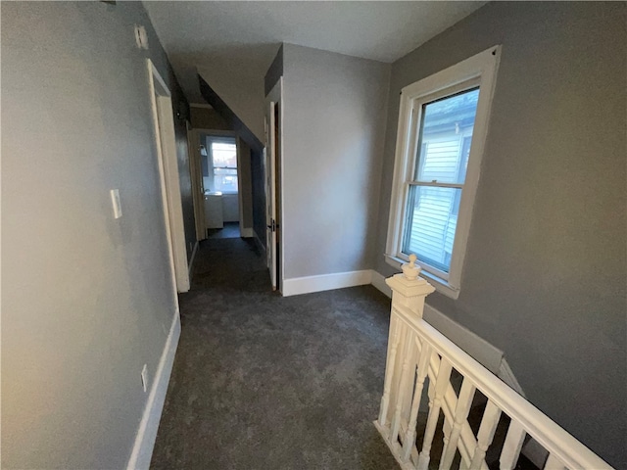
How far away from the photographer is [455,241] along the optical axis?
2.00 metres

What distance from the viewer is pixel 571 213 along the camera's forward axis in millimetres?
1310

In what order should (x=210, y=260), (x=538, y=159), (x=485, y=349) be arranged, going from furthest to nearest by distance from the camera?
1. (x=210, y=260)
2. (x=485, y=349)
3. (x=538, y=159)

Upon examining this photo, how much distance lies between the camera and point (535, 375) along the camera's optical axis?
148 centimetres

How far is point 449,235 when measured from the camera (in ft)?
7.13

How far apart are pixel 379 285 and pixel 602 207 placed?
2.08 meters

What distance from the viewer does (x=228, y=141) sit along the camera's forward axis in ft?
21.3

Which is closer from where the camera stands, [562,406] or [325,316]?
[562,406]

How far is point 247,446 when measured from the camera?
131cm

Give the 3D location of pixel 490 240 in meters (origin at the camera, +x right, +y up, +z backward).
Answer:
(1.21, -0.04, -1.75)

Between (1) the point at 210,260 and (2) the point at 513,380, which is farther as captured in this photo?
(1) the point at 210,260

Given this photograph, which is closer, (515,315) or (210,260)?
(515,315)

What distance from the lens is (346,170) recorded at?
2.75m

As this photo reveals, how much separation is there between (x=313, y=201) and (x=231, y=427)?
1.98 m

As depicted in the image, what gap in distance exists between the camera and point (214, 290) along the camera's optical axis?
2949 millimetres

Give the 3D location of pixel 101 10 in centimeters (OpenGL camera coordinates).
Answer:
(-89, 94, -107)

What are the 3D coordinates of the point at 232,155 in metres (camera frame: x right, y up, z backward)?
(-2.09, 2.07, -6.61)

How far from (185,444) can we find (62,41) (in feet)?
5.75

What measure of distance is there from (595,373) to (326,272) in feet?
7.02

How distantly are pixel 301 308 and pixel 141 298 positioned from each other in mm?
1537

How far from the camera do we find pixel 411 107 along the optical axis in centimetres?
244

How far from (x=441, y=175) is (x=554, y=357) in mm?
1479

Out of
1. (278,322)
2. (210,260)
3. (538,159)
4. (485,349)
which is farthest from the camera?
(210,260)
